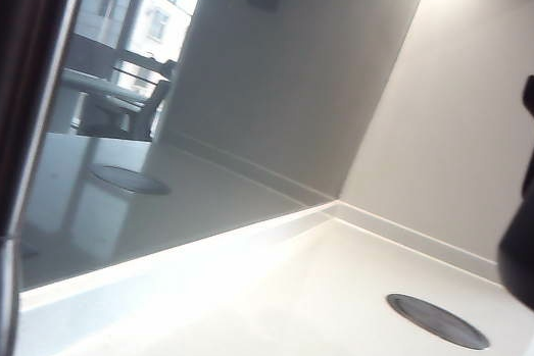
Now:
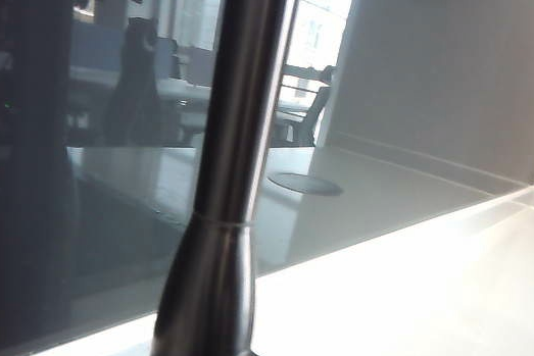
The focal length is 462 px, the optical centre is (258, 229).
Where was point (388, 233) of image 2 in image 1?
[203, 237]
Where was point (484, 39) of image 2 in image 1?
[300, 68]
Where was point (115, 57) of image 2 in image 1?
out of view
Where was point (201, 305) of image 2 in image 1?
out of view
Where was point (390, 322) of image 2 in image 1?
[195, 324]
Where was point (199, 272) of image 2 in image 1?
out of view
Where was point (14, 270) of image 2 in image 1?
out of view
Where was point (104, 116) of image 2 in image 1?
out of view
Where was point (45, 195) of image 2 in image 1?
out of view
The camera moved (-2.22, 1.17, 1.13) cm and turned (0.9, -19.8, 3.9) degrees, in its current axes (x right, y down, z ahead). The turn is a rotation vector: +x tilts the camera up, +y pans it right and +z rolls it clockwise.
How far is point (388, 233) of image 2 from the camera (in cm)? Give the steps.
Same point in image 1: (203, 237)
Lens distortion: small
With the camera's turn undone = (203, 237) rotated by (-0.9, 19.8, -3.9) degrees = (366, 243)
Parallax in x = 366 - 388 = -22 px
Pixels from centre = 366 - 258 = 108 px
Depth = (focal length · move right - pixels from centre · move ahead) / parallax = (462 · (-2.22) - 108 · 1.13) / (-22) = (-1025.64 - 122.04) / (-22) = -1147.68 / (-22) = 52.2 cm
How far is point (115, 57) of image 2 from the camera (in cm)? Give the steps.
Same point in image 1: out of view, so can't triangulate
Depth by eye ≈ 21.2 cm
